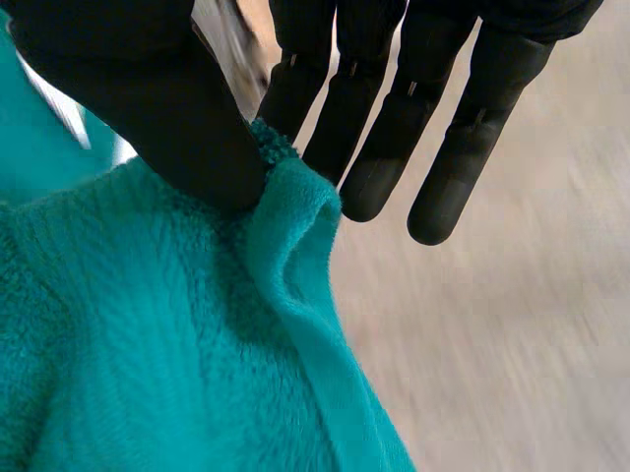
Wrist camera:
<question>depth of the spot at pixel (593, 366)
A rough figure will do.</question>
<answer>The camera depth at the spot at pixel (593, 366) is 511 millimeters.</answer>
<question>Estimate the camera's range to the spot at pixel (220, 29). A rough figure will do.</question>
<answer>The estimated depth of the spot at pixel (220, 29) from the camera is 489 millimeters.</answer>
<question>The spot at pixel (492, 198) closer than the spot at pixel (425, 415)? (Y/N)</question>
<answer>N</answer>
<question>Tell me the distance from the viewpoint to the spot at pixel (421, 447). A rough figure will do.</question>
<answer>The spot at pixel (421, 447) has a depth from the camera of 535 millimeters.</answer>
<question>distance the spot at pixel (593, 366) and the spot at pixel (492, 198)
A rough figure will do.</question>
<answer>The Euclidean distance from the spot at pixel (593, 366) to the spot at pixel (492, 198) measures 278 millimeters.</answer>
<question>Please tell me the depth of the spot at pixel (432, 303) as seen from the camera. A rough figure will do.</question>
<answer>The z-distance from the camera to the spot at pixel (432, 303) is 606 millimeters.</answer>
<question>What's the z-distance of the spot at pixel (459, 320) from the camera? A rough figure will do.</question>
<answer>The camera depth at the spot at pixel (459, 320) is 584 millimeters.</answer>
